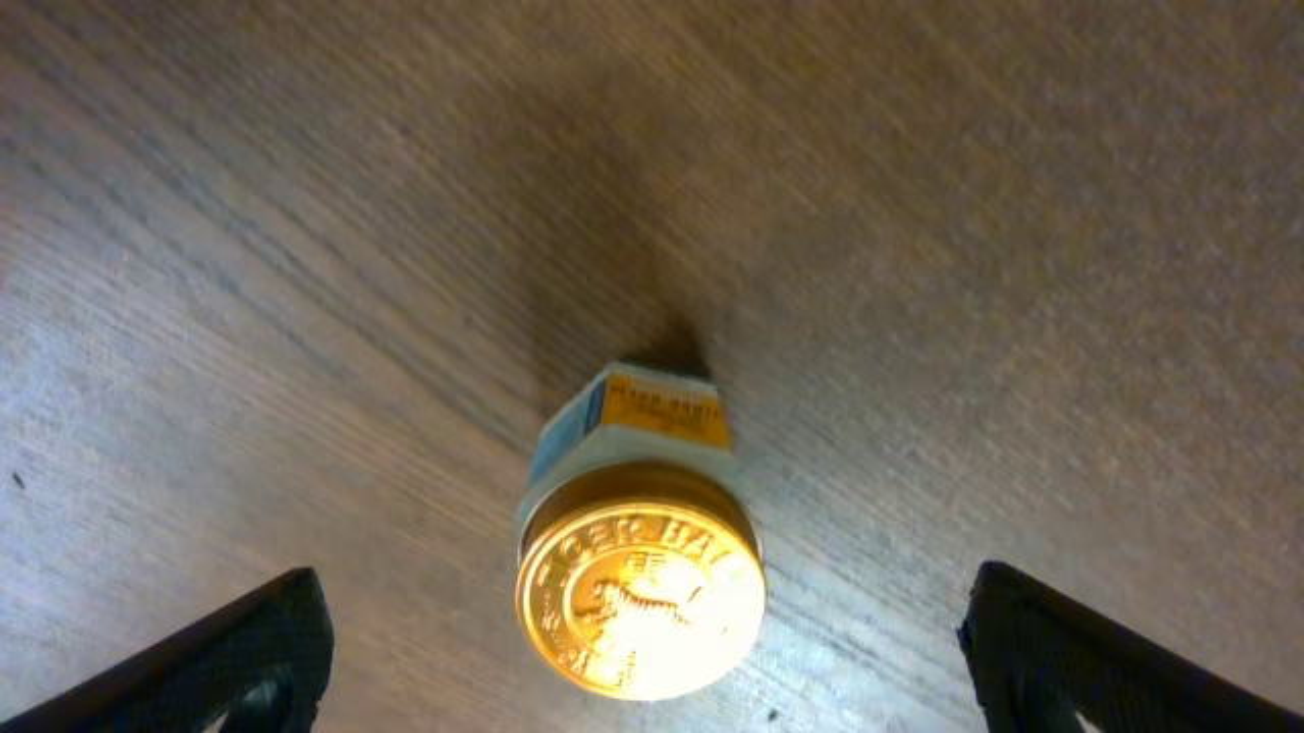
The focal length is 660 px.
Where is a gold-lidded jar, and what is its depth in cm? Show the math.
Location: (640, 579)
Endpoints: (520, 531), (752, 531)
Span in the image = 752 - 520 = 232 px
Physical span: about 3.6 cm
Depth = focal length * physical span / span in the image = 660 * 3.6 / 232 = 10.2 cm
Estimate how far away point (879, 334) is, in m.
0.14
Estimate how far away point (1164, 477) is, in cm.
15.5
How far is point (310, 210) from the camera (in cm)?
13.0
